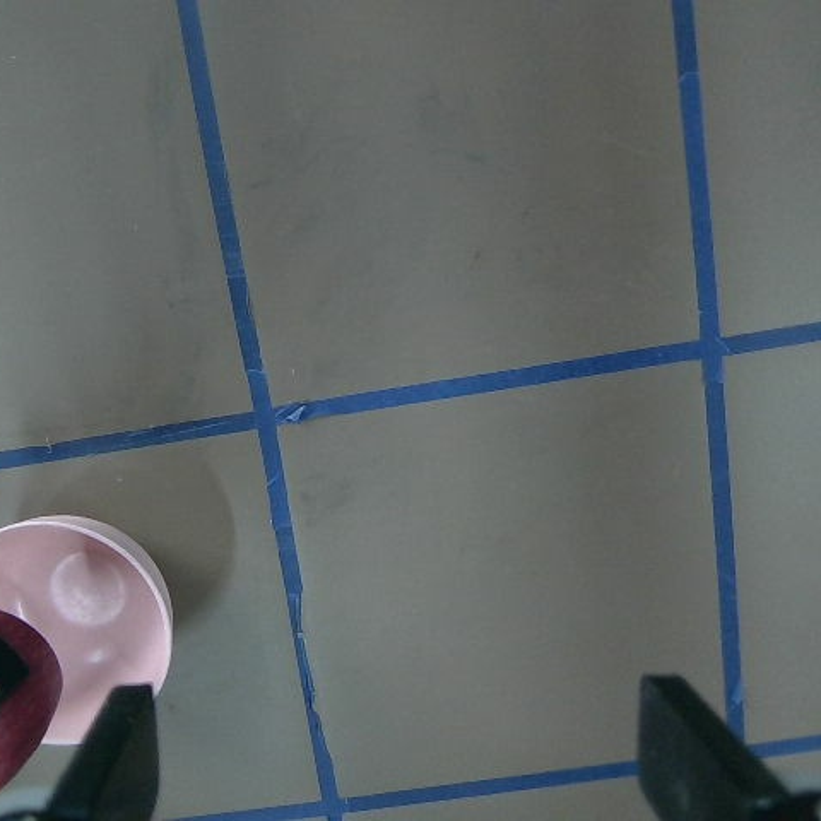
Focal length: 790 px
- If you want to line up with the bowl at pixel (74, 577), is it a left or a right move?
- Left
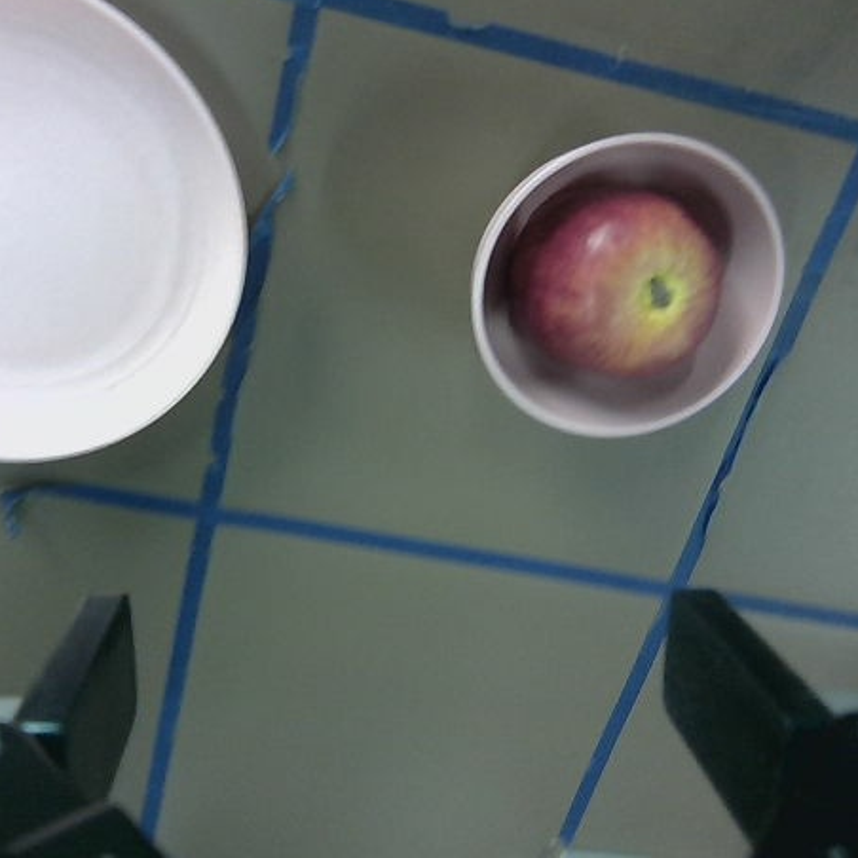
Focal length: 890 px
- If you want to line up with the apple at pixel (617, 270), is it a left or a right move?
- Right
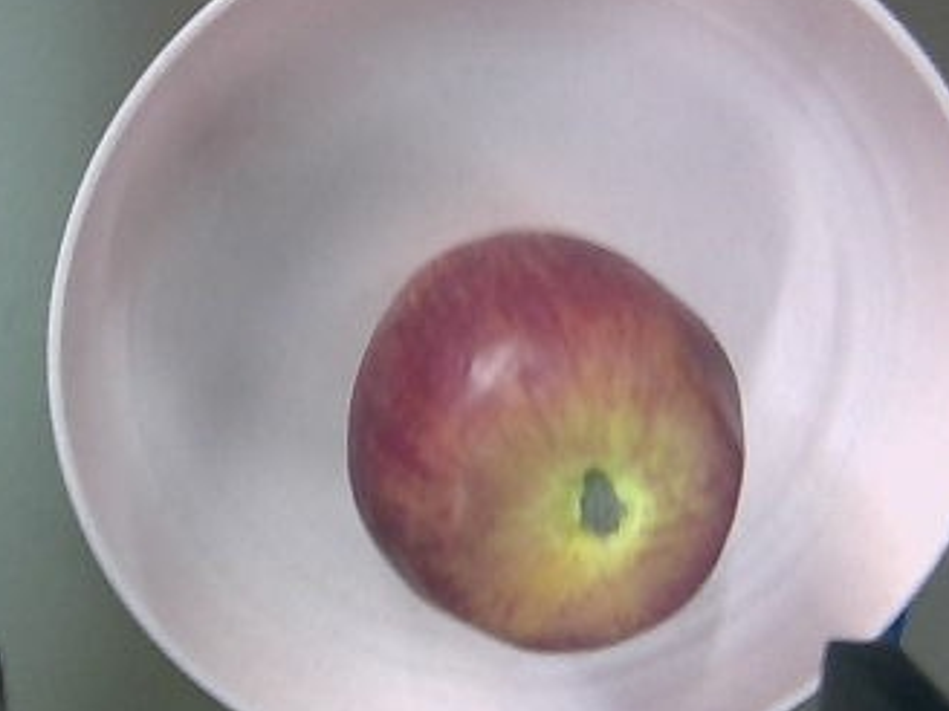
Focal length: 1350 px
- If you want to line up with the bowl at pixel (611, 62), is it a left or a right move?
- Right
